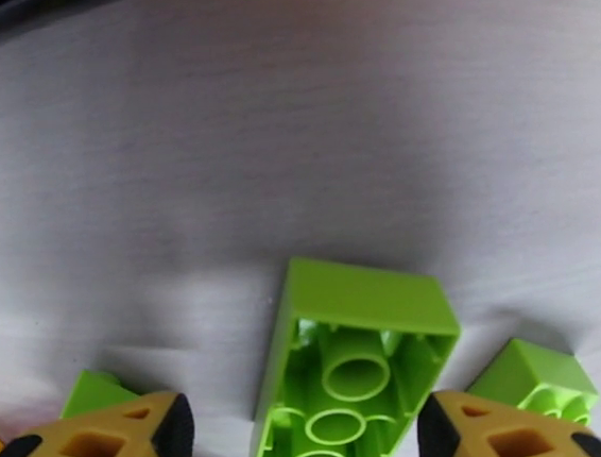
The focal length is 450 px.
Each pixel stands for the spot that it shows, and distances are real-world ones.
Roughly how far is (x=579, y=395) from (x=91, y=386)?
0.127m

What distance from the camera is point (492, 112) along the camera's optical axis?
0.259ft

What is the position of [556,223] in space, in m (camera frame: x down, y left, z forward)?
(0.000, -0.060, 0.091)

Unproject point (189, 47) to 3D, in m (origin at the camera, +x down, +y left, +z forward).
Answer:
(-0.031, 0.019, 0.072)

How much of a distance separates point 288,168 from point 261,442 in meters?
0.058

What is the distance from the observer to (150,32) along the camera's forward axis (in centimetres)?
7.0

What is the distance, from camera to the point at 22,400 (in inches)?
4.49

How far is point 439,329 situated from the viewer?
2.90 inches

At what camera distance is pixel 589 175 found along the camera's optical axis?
0.086 m

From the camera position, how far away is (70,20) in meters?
0.068

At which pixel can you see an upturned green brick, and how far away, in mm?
[350,357], 78 mm

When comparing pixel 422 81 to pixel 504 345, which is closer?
pixel 422 81

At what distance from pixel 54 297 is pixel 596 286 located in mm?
140

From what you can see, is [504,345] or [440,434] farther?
[504,345]

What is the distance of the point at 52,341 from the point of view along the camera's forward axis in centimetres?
10.2

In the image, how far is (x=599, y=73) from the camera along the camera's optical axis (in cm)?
7.5

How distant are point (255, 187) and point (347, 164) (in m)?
0.018
